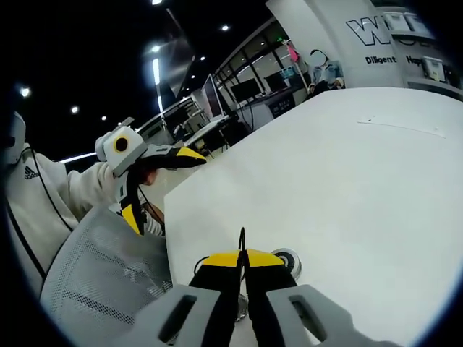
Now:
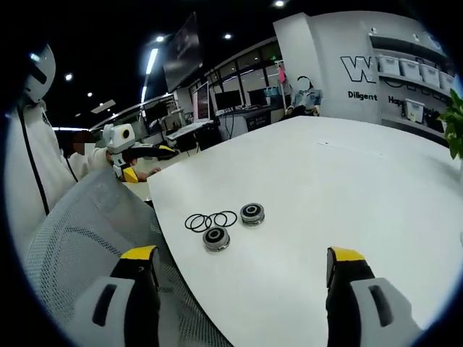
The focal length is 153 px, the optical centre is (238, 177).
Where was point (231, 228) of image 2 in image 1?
hidden
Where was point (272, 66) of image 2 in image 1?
[281, 46]
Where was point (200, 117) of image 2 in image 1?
[214, 115]
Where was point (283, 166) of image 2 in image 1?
[322, 165]
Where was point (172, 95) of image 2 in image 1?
[190, 97]
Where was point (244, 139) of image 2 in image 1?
[268, 130]
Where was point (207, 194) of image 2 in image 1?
[222, 222]
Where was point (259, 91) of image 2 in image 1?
[275, 75]
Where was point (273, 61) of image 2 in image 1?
[280, 42]
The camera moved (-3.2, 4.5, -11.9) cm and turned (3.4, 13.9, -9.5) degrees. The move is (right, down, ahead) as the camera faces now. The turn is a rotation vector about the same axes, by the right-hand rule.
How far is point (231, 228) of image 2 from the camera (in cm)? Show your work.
In image 1: hidden, so can't triangulate
Depth by eye ~ 25.6 cm
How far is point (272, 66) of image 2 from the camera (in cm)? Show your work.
In image 1: (281, 46)
Lens distortion: too large to triangulate
Depth by eye ~ 294.5 cm
